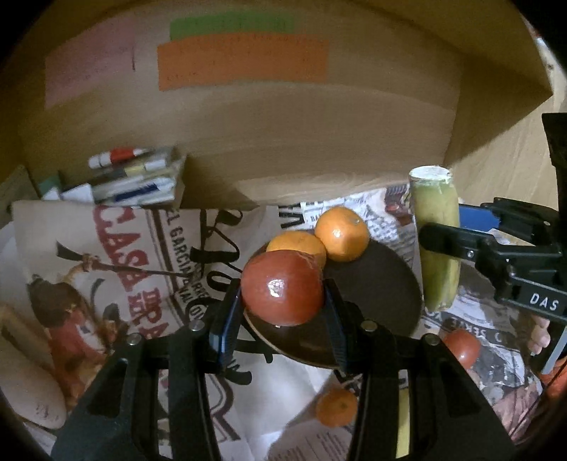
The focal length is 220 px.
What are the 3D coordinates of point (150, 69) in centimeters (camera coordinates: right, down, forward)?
(-14.9, -17.8, 15.9)

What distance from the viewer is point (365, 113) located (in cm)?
27.2

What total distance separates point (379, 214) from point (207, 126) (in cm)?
30.9

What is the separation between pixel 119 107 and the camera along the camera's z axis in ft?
0.562

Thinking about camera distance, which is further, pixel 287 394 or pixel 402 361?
pixel 287 394

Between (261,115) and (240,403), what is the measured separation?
30.3 cm

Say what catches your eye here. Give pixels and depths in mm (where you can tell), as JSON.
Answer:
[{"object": "newspaper", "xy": [308, 440]}, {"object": "red tomato", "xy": [282, 288], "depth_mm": 93}, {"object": "red-and-white marker", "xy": [117, 158], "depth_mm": 190}, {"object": "printed paper bag", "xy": [117, 255], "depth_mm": 149}, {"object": "dark round plate", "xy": [383, 287], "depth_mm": 224}, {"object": "wooden back wall", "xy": [319, 142], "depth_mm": 286}]

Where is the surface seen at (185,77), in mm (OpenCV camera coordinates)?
(-110, -169, 182)

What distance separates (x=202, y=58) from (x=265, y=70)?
0.246 feet

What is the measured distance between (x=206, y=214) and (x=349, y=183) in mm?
241

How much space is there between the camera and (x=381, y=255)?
0.258 m

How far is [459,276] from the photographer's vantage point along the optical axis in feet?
0.409

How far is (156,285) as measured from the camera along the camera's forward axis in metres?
0.183

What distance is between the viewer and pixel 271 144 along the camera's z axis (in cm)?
27.0

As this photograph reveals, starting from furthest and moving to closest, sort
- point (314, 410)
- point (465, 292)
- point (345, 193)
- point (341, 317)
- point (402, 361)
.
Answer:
point (345, 193) > point (465, 292) > point (314, 410) > point (341, 317) > point (402, 361)

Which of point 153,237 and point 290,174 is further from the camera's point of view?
point 290,174

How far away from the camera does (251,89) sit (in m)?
0.216

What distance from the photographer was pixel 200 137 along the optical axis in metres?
0.235
